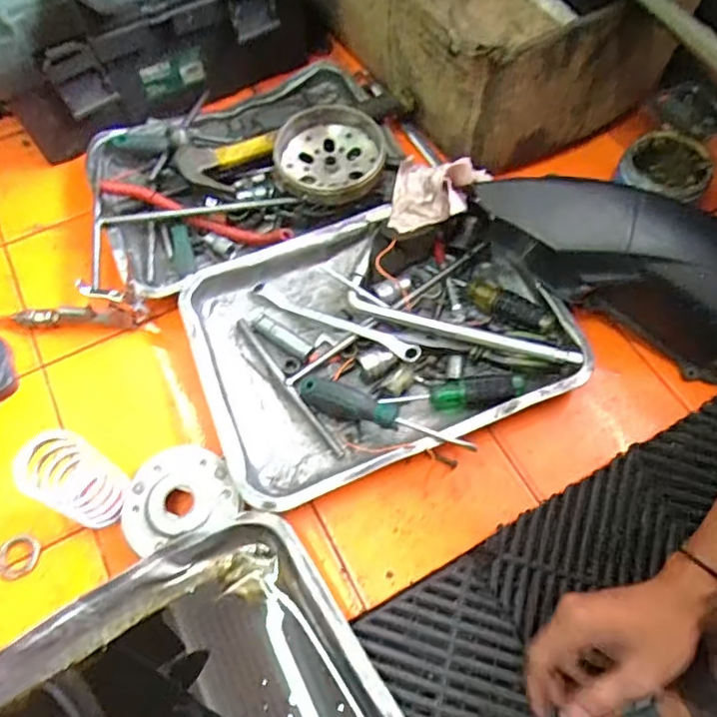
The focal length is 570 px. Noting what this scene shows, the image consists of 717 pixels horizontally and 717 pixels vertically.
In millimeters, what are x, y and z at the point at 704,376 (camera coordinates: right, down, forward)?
(367, 20, 602)

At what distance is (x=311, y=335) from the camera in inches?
25.10

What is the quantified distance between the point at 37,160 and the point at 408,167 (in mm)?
502

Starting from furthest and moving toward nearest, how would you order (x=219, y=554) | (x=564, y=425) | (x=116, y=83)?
(x=116, y=83), (x=564, y=425), (x=219, y=554)

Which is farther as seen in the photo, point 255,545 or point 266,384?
point 266,384

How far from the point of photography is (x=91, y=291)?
0.62 meters

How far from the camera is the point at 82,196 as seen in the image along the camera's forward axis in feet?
2.37

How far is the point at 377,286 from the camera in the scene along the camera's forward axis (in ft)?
2.07

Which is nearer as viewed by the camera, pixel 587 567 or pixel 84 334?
pixel 587 567

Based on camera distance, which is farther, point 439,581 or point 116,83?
point 116,83

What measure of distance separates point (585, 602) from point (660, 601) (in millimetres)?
52

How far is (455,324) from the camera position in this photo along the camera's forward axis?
0.61m

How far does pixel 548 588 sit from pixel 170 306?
485 mm

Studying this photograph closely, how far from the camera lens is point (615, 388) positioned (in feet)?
2.00

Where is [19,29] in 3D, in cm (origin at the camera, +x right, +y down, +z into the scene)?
(-37.4, -36.3, 62.6)

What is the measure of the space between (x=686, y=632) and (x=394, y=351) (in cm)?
34.8

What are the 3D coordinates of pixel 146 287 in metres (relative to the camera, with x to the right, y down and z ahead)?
(-0.236, -0.079, 0.630)

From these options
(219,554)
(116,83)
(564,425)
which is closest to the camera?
(219,554)

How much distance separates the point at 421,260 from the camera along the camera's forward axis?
669 mm

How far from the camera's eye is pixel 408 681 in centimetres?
49.5

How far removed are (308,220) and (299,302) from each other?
4.67 inches

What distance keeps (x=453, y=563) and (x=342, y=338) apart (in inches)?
10.17

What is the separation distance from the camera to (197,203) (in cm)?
72.8
